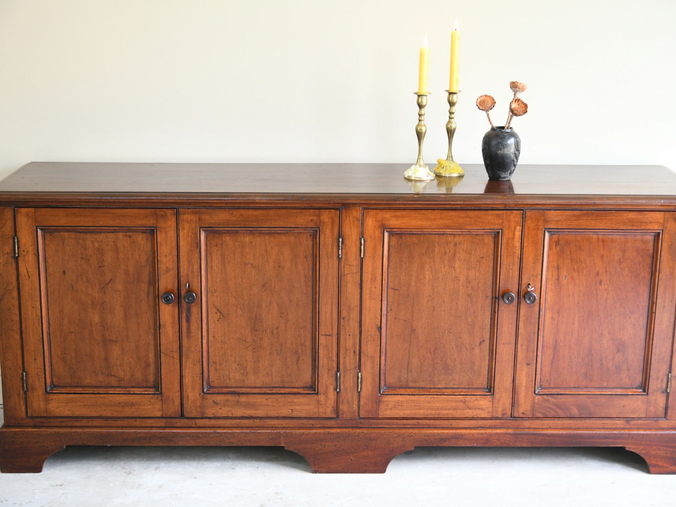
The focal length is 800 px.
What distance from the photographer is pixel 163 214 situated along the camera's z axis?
7.90 ft

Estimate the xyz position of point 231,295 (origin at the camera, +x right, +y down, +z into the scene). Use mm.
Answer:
(-330, 130, 2478)

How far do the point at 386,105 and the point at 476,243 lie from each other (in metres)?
0.74

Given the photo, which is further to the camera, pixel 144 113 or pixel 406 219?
pixel 144 113

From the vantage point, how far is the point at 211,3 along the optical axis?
9.25 feet

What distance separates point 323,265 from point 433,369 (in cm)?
49

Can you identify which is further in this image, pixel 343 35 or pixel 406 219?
pixel 343 35

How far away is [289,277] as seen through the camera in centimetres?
246

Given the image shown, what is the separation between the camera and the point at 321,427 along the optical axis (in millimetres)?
2561

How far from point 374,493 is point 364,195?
35.9 inches

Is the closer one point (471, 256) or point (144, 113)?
point (471, 256)

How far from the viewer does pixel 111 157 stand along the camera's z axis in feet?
9.67

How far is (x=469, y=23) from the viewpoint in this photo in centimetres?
284

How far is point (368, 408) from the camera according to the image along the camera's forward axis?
2552 millimetres

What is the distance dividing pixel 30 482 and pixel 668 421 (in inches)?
80.0

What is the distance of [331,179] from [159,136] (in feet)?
2.38

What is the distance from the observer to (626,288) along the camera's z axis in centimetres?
247

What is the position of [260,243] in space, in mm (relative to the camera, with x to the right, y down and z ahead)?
(-236, -29, 2436)

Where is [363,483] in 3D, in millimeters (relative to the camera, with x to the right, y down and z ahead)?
(81, 725, 2521)

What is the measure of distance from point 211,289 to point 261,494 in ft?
2.12

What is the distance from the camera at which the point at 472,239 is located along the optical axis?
2.43 meters
